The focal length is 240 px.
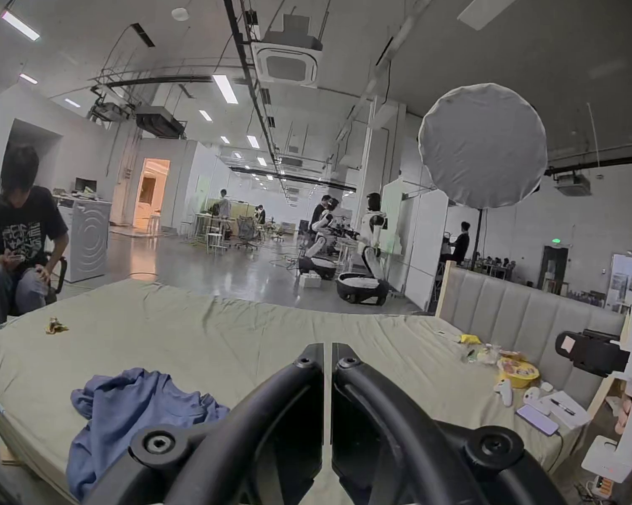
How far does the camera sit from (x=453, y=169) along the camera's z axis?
1308 mm

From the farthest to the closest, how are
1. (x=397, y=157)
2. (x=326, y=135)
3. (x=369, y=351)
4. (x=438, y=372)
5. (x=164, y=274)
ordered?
(x=326, y=135) → (x=397, y=157) → (x=164, y=274) → (x=369, y=351) → (x=438, y=372)

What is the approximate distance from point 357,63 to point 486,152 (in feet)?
17.646

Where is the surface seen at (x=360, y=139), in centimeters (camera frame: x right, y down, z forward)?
(143.6, -371.7, 721.3)

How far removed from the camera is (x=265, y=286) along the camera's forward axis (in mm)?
3498

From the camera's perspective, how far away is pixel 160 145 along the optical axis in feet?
19.815

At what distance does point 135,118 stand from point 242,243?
550.6cm

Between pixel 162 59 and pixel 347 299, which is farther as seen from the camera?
pixel 162 59

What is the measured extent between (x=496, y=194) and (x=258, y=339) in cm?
158.2

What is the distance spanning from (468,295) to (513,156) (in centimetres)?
87.6

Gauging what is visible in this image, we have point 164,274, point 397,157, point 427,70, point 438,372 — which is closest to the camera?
point 438,372

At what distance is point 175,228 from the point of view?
6419 mm

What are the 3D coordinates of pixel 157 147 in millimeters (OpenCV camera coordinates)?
(-5033, -3240, 6015)

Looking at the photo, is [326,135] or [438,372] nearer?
[438,372]

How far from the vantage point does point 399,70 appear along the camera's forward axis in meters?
4.467

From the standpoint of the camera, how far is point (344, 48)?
4174 millimetres

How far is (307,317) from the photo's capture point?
1187mm

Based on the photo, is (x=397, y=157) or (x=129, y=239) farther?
(x=397, y=157)

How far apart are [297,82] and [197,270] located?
350.1 cm

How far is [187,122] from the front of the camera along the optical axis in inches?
252.48

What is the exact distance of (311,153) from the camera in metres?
8.130

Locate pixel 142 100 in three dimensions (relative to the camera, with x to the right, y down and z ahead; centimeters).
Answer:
(-538.2, -453.8, 506.0)

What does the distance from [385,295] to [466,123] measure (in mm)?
2566
